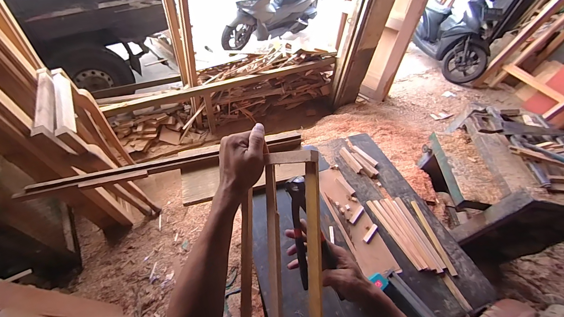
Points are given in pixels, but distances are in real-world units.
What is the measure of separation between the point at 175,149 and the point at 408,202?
186.2 centimetres

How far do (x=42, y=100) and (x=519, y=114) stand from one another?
2492mm

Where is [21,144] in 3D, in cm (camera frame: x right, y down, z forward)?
(-106.4, -5.7, 97.8)

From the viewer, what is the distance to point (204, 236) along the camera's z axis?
1.114ft

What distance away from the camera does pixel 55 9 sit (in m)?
1.56

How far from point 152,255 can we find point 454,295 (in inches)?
61.41

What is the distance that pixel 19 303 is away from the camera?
0.76m

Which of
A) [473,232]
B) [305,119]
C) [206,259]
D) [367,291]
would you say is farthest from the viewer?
[305,119]

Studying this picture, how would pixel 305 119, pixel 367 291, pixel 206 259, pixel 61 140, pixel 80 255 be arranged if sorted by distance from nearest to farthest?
pixel 206 259
pixel 367 291
pixel 61 140
pixel 80 255
pixel 305 119

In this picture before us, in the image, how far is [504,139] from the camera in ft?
4.04

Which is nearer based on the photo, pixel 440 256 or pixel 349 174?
pixel 440 256

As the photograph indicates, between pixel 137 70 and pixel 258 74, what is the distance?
113.3 cm

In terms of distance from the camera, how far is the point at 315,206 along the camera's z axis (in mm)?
320

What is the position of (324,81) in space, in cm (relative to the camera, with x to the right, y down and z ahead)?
(45.9, -83.7, 261.2)

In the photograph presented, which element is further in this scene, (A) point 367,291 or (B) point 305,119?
(B) point 305,119

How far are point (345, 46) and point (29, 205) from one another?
2486mm

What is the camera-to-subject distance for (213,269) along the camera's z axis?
1.150 feet

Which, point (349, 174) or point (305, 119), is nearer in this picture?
point (349, 174)

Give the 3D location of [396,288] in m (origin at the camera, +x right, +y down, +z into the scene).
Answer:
(0.351, 0.400, 0.736)

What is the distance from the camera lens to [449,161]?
135.0 centimetres

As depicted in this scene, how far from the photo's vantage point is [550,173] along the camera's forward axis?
3.638ft

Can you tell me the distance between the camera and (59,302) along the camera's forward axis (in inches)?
36.07

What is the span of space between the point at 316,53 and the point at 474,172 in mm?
1663
